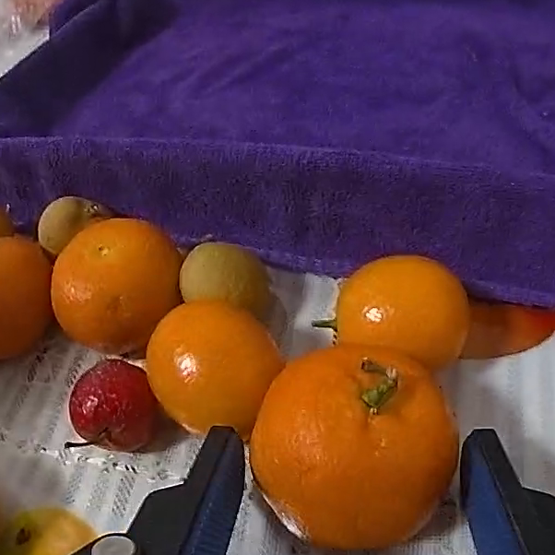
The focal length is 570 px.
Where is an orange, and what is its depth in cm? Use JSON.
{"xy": [353, 450], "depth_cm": 9.8}
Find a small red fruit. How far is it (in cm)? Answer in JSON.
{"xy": [112, 404], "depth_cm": 12.7}
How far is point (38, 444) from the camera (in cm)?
13.8
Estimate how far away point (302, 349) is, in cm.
15.5
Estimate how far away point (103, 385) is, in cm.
12.8
